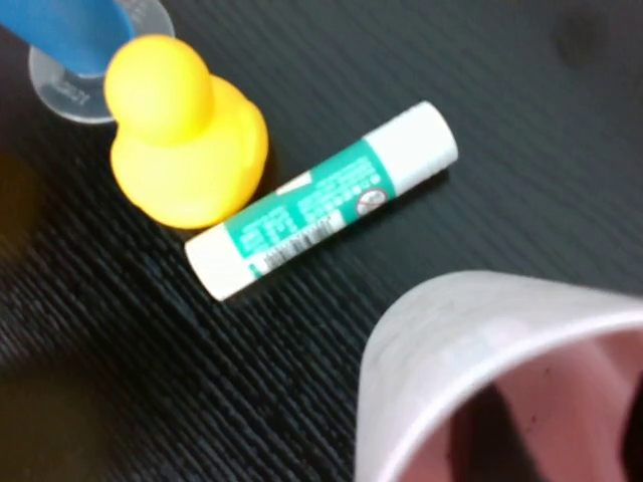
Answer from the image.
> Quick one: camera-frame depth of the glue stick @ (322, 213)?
~19 cm
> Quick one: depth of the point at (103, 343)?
~20 cm
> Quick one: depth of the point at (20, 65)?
~23 cm
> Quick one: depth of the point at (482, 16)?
~22 cm
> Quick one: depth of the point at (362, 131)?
~21 cm
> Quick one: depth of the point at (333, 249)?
~20 cm
